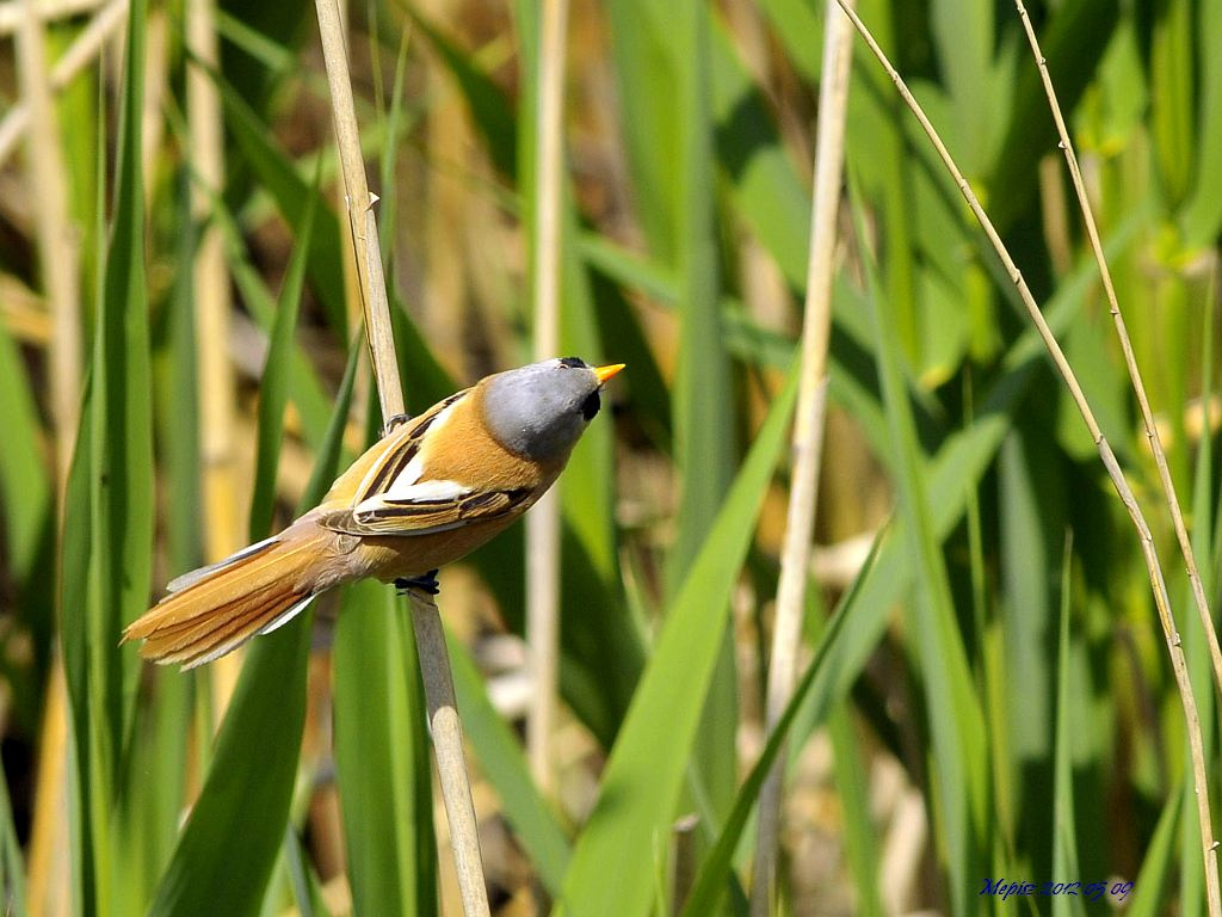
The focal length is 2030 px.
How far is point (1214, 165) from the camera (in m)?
0.60
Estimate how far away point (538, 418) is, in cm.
50.3
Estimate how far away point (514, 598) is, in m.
0.64
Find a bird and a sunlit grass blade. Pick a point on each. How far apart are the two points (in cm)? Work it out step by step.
Bird: pixel (389, 511), depth ≈ 49.6 cm
Sunlit grass blade: pixel (278, 380), depth ≈ 47.7 cm
Difference across the image ≈ 3.9 cm
Depth difference = 49.6 - 47.7 = 1.9 cm
Total distance = √(difference across the image² + depth difference²) = √(3.9² + 1.9²) = 4.3 cm
